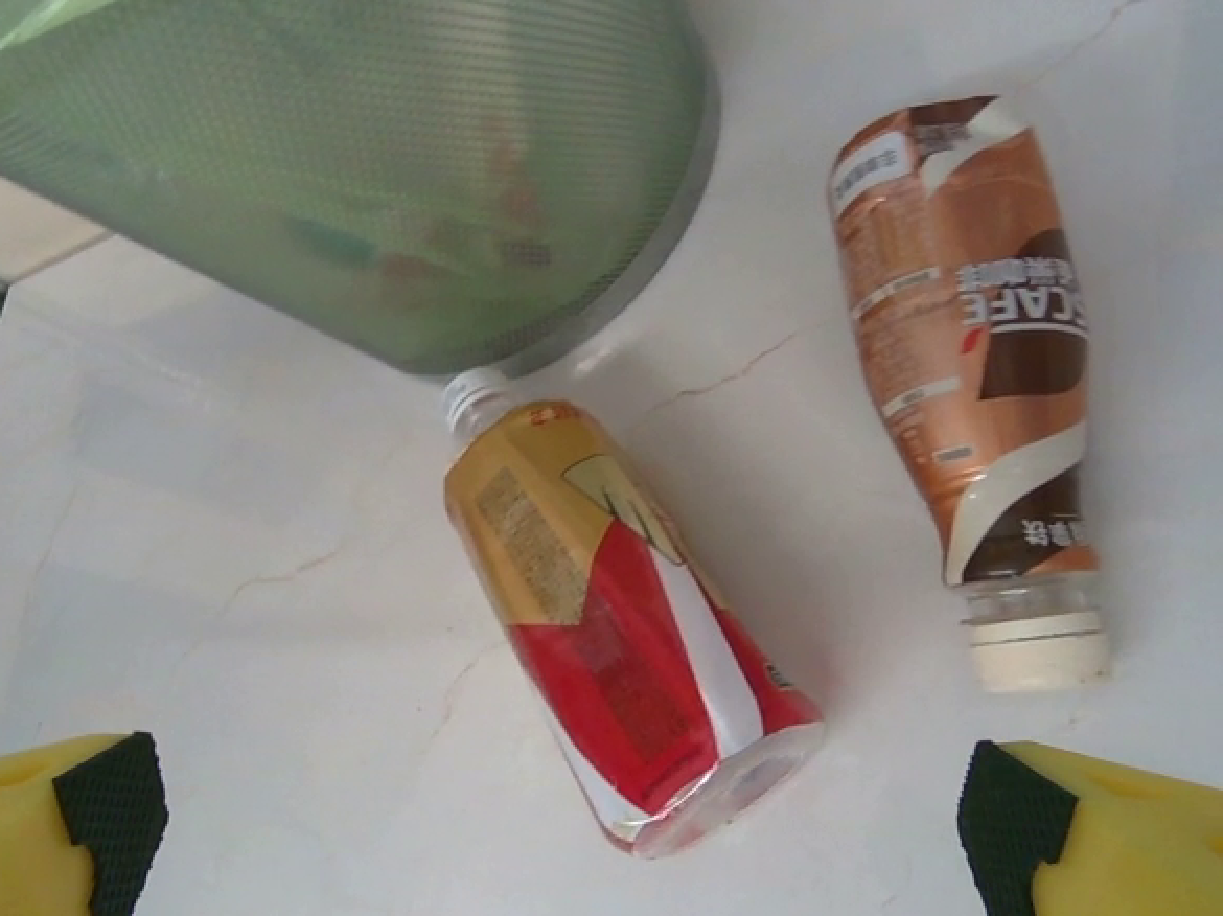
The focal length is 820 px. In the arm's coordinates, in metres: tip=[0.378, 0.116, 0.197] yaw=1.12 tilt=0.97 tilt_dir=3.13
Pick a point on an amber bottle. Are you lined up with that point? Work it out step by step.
Amber bottle: pixel (607, 632)
Where the gripper would land if it went straight down: (885, 798)
Error right in the picture ≈ -0.055 m
Error up in the picture ≈ 0.043 m
Picture right, in the arm's axes = (cos(yaw), sin(yaw)) = (cos(1.12), sin(1.12)) = (0.436, 0.900)
Picture up, in the arm's axes = (-sin(yaw), cos(yaw)) = (-0.900, 0.436)
Move = error right × picture right + error up × picture up = -0.055 × (0.436, 0.900) + 0.043 × (-0.900, 0.436) = (-0.063, -0.031) m
New position = tip + move = (0.378, 0.116) + (-0.063, -0.031) = (0.315, 0.085) m
Length of the move = √((-0.063)² + (-0.031)²) = 0.070 m
Lined up (within 0.02 m)? 0.070 ≥ 0.02, so no
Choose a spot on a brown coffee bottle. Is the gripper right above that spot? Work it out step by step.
Brown coffee bottle: pixel (962, 318)
Where the gripper would land if it went straight down: (885, 798)
Error right in the picture ≈ 0.047 m
Error up in the picture ≈ 0.117 m
Picture right, in the arm's axes = (cos(yaw), sin(yaw)) = (cos(1.12), sin(1.12)) = (0.436, 0.900)
Picture up, in the arm's axes = (-sin(yaw), cos(yaw)) = (-0.900, 0.436)
Move = error right × picture right + error up × picture up = 0.047 × (0.436, 0.900) + 0.117 × (-0.900, 0.436) = (-0.085, 0.093) m
New position = tip + move = (0.378, 0.116) + (-0.085, 0.093) = (0.293, 0.209) m
Length of the move = √((-0.085)² + 0.093²) = 0.126 m
Lined up (within 0.02 m)? 0.126 ≥ 0.02, so no
